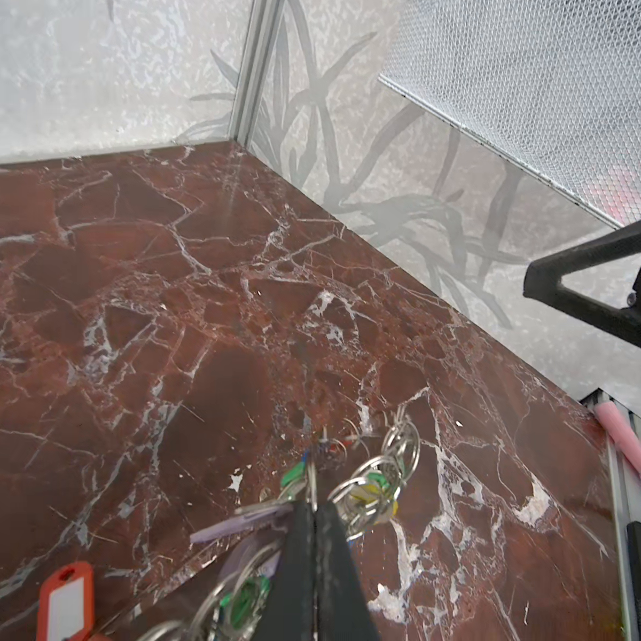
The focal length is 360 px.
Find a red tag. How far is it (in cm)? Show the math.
Location: (66, 591)
Edges: (39, 601), (93, 601)
Apparent span = 93 - 39 = 54 px
Real span ≈ 2.6 cm
Distance = focal length · real span / apparent span = 360 · 2.6 / 54 = 17.3 cm
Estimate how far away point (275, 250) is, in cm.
46.5
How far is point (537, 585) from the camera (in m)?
0.29
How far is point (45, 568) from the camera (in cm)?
19.1
